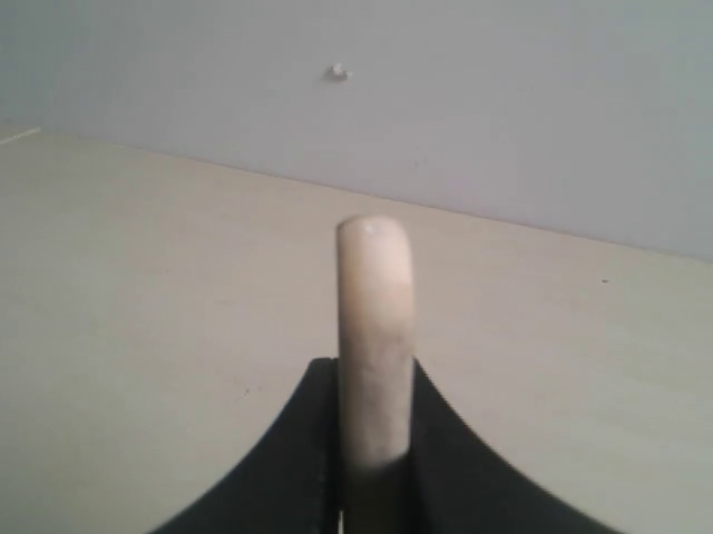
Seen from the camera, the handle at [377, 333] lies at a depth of 8.0 cm.
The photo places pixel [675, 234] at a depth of 46.1 cm.
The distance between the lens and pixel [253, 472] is 7.5 cm.
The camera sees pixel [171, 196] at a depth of 60.7 cm.
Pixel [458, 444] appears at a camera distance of 8.1 cm.
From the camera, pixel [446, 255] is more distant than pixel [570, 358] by 11.4 cm.
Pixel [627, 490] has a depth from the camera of 28.7 cm.
